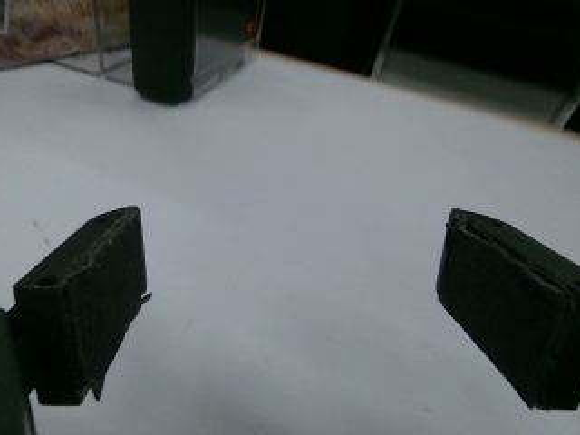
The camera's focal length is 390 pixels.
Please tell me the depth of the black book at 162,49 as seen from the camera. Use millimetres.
262 millimetres
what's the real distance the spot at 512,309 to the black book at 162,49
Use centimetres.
26.0 centimetres
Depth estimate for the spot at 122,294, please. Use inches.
3.2 inches
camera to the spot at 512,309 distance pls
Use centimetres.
7.9 centimetres
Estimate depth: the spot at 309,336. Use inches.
6.0 inches
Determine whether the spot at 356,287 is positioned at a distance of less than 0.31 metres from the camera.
Yep
